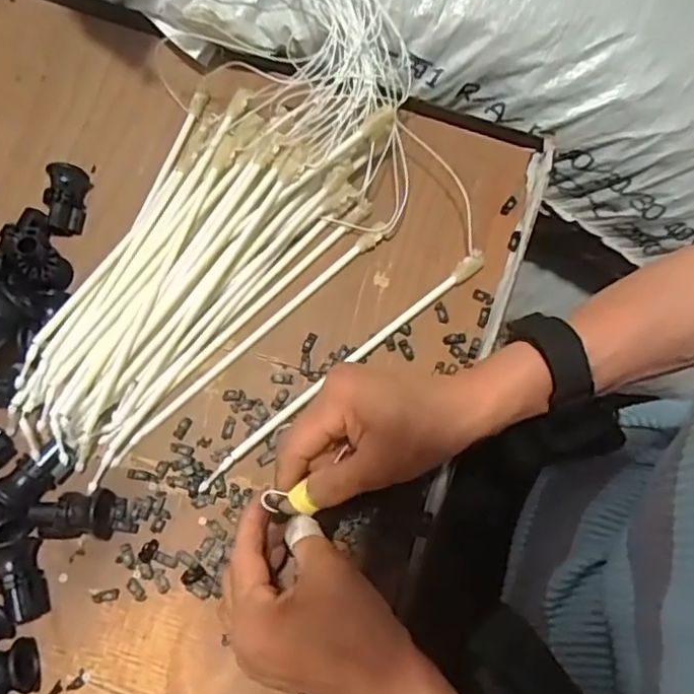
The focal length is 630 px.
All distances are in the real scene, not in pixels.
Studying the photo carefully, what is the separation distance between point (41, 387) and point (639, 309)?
1.176 ft

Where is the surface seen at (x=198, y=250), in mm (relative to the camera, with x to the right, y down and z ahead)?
(-103, -67, 435)

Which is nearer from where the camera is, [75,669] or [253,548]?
[253,548]

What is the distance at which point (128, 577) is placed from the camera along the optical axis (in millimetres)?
382

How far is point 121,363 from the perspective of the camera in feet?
1.356

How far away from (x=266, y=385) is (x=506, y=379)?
6.56 inches

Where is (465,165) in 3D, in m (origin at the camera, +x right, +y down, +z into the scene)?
(0.090, -0.138, 0.484)

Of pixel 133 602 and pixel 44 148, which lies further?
pixel 44 148

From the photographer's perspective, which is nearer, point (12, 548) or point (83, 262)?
point (12, 548)

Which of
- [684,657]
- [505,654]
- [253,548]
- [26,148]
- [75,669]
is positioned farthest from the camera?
[26,148]

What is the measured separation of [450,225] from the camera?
0.479 m

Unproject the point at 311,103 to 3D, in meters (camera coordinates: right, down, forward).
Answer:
(-0.024, -0.167, 0.436)

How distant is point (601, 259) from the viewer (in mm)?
666

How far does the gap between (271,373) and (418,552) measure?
150mm

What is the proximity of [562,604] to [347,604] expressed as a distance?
0.458ft

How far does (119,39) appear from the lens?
52.2 centimetres

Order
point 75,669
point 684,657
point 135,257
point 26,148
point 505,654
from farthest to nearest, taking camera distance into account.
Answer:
point 26,148, point 135,257, point 75,669, point 505,654, point 684,657

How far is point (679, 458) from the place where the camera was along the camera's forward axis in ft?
0.910

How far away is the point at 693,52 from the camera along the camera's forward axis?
502 millimetres

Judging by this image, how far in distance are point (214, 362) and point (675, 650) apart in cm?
30.7

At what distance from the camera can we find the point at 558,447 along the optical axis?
14.53 inches

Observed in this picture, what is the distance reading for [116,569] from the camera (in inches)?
15.08

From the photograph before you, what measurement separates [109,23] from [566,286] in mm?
553
